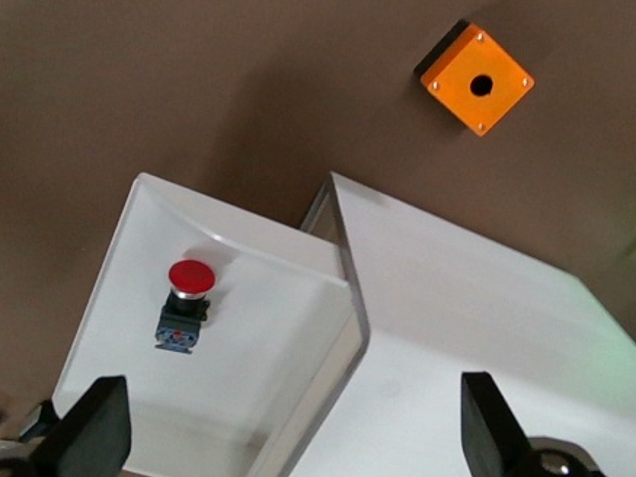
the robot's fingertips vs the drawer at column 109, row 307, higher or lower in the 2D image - Lower
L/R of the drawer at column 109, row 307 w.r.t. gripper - Left
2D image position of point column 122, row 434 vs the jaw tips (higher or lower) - Lower
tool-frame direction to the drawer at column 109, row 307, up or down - Down
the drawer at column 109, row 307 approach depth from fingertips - 339 mm
